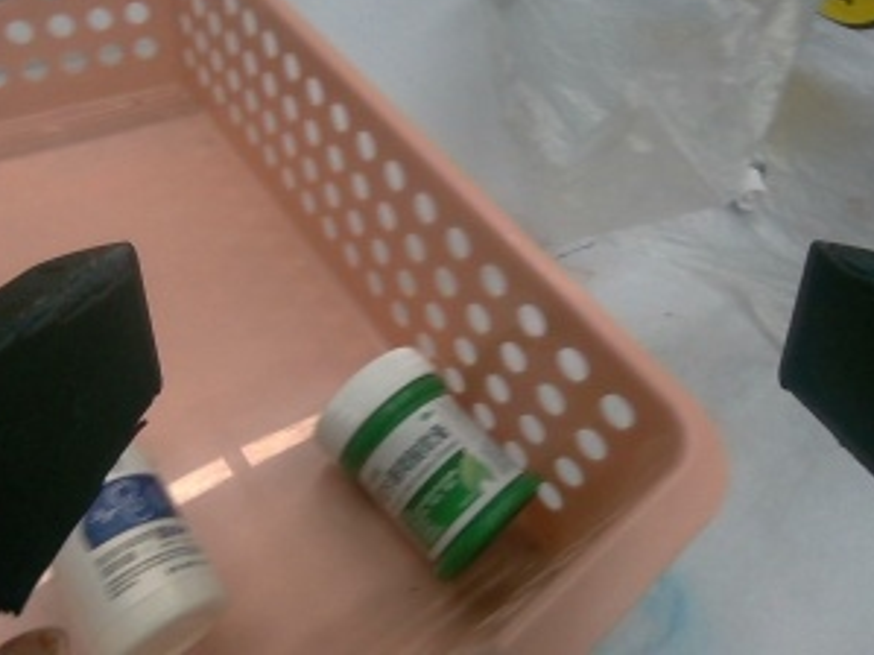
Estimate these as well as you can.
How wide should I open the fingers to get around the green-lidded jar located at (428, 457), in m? around 0.034m
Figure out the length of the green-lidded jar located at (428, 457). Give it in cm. around 5.5cm
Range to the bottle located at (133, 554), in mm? around 143mm
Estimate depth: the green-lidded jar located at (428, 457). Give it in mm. around 164mm
